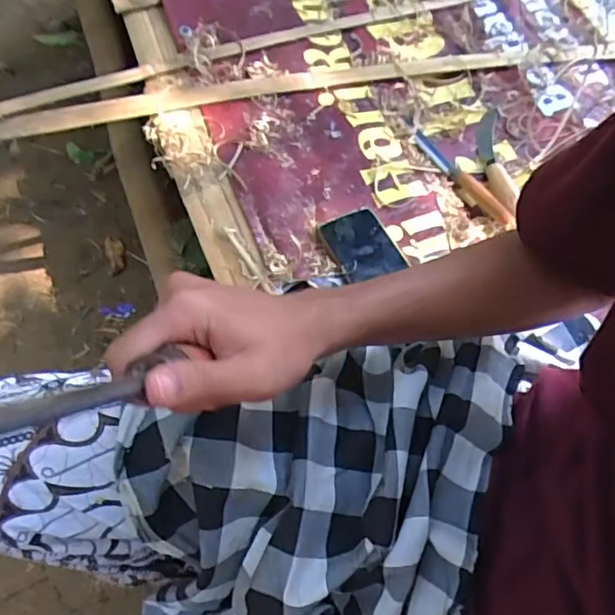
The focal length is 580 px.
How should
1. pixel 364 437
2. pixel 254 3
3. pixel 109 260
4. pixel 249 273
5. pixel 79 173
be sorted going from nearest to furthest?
pixel 364 437 → pixel 249 273 → pixel 254 3 → pixel 109 260 → pixel 79 173

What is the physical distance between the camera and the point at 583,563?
33.3 centimetres

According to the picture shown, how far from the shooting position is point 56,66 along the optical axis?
4.714 ft

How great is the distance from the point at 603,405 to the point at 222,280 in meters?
0.442

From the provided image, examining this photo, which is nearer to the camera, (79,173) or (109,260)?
(109,260)

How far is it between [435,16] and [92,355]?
0.822 m

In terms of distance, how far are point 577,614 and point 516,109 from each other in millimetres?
670

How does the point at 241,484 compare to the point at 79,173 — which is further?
the point at 79,173

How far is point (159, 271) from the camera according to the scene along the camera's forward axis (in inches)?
38.04

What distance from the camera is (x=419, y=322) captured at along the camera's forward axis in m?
0.358

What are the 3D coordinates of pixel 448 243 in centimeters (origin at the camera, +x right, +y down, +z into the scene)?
(17.1, -7.8, 70.0)

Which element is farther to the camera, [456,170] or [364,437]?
[456,170]

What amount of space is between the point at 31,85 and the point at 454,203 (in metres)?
1.187

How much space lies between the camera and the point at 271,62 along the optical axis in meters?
0.825

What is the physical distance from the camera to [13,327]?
1.078 m

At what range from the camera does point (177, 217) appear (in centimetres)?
97.4

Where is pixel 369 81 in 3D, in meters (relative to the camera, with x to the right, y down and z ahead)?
(0.087, -0.318, 0.817)

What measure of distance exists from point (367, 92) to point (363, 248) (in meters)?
0.271

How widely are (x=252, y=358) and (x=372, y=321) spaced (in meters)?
0.091

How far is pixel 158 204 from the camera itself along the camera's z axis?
1.010 meters

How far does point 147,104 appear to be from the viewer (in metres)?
0.777

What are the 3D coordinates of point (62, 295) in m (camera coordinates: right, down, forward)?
(-0.478, -0.024, 1.128)

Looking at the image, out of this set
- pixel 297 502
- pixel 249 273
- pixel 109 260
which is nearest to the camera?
pixel 297 502
